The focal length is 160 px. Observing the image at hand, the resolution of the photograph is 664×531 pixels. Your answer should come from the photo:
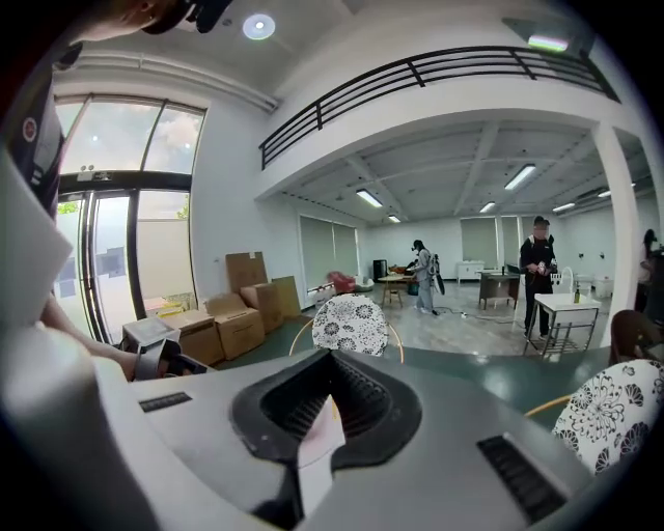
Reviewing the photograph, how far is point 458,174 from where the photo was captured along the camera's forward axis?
2.346 metres

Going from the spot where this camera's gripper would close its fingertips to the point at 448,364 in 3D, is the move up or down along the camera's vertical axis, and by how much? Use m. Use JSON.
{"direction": "down", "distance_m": 0.733}

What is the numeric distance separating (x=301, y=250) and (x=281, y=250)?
0.577 m

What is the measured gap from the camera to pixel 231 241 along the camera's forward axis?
2413 mm

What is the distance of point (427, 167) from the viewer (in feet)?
6.536

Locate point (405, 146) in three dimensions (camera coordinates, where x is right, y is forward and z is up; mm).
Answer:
(1041, 1791, 1802)

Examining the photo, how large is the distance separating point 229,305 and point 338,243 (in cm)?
394.3

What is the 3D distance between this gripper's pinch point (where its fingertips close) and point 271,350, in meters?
1.987

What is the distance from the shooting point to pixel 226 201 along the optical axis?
7.500 ft

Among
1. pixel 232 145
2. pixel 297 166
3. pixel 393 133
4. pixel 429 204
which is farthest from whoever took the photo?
pixel 429 204

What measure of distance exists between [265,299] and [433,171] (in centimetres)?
370.8

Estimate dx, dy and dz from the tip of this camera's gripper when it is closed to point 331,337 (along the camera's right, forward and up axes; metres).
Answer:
(0.000, 0.696, -0.300)

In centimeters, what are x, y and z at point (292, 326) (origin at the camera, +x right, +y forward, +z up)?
(-67.7, 248.9, -90.7)

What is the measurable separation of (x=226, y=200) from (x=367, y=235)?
4.896 metres

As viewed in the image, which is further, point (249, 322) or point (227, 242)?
point (227, 242)

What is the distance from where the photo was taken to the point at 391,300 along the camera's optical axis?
3.967m

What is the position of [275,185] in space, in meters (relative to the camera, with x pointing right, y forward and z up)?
(-0.939, 2.296, 1.419)

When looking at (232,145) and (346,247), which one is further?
(346,247)

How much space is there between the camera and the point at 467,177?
92.74 inches

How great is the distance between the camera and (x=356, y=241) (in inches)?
235.53

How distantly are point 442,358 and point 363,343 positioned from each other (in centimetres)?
100.6

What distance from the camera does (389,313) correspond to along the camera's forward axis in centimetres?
307.7

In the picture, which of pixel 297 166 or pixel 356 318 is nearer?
pixel 356 318

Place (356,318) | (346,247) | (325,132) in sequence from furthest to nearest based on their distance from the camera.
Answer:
(346,247) → (325,132) → (356,318)

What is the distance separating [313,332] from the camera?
811 mm

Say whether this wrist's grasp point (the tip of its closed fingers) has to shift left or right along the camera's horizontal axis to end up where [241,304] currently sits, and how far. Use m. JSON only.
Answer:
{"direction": "left", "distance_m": 1.254}

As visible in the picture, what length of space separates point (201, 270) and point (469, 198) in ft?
20.332
